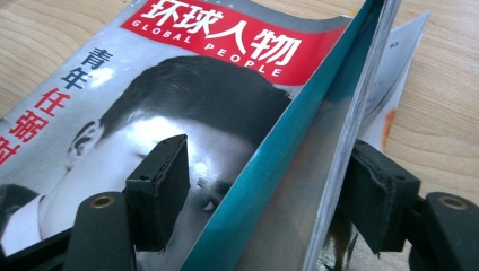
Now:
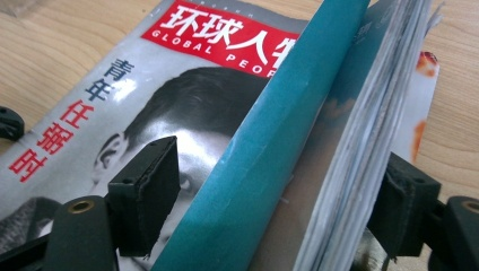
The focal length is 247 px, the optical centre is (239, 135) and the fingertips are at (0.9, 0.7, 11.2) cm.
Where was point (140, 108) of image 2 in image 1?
[117, 97]
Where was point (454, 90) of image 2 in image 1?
[422, 79]
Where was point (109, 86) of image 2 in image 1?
[86, 74]
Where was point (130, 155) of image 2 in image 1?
[105, 142]
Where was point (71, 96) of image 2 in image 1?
[47, 84]
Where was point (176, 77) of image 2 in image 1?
[155, 66]
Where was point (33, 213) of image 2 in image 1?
[2, 201]
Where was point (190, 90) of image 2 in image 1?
[167, 79]
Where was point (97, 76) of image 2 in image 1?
[75, 64]
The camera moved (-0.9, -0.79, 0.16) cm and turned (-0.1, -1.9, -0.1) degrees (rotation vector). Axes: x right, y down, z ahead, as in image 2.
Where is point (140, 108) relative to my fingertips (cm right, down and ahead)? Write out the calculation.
Match in image 1: (117, 97)
Lens distortion: small
Corrected for the turn = (117, 97) rotated by (0.1, 1.9, 0.1) degrees = (127, 97)
Disparity in x = 127 - 140 = -13 px
Pixels from centre = 127 - 239 = -112 px
Depth = (focal length · move right - pixels from centre · move ahead) / disparity = (247 · (-0.9) - (-112) · 0.16) / (-13) = (-222.3 - (-17.92)) / (-13) = -204.38 / (-13) = 15.7 cm
Right of the camera = (x - centre x) · depth / focal length = (140 - 239) · 15.7 / 247 = -6.3 cm
Down from the camera = (y - centre y) · depth / focal length = (108 - 135) · 15.7 / 247 = -1.7 cm
Offset = (right, down, depth) - fingertips = (-6.3, -1.7, 15.7) - (0.9, 0.7, 11.2) = (-7.2, -2.4, 4.5) cm
Would the fingertips close on that exact spot? no
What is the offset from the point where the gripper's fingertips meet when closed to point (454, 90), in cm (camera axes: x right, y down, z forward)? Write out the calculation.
Match in image 1: (422, 79)
Lens distortion: small
Corrected for the turn = (422, 79) rotated by (0.1, 1.9, 0.1) degrees = (435, 77)
Disparity in x = 435 - 454 = -19 px
Pixels from centre = 435 - 239 = 196 px
Depth = (focal length · move right - pixels from centre · move ahead) / disparity = (247 · (-0.9) - 196 · 0.16) / (-19) = (-222.3 - 31.36) / (-19) = -253.66 / (-19) = 13.4 cm
Right of the camera ≈ 11.9 cm
Down from the camera ≈ -2.4 cm
Offset = (right, down, depth) - fingertips = (11.9, -2.4, 13.4) - (0.9, 0.7, 11.2) = (11.0, -3.1, 2.2) cm
Would the fingertips close on that exact spot? no
